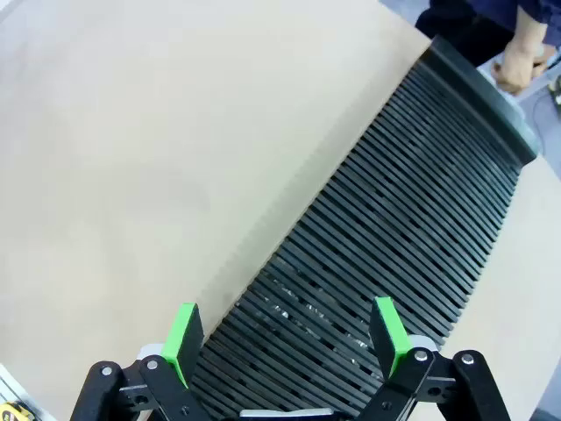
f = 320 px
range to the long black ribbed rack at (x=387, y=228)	25.2cm
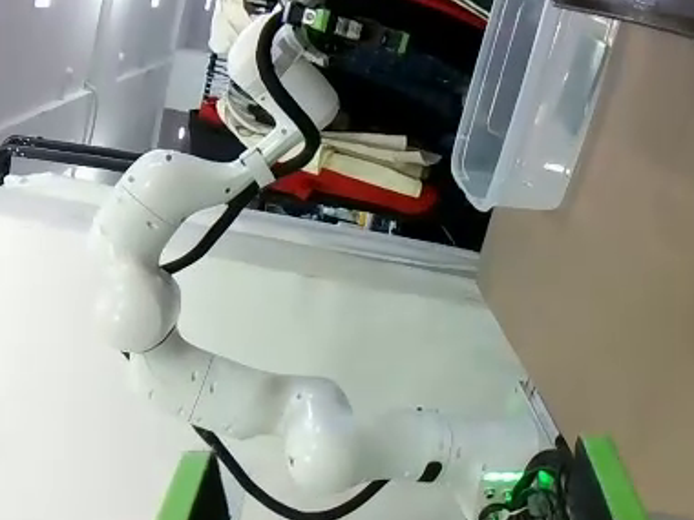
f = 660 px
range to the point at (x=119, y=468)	225.8cm
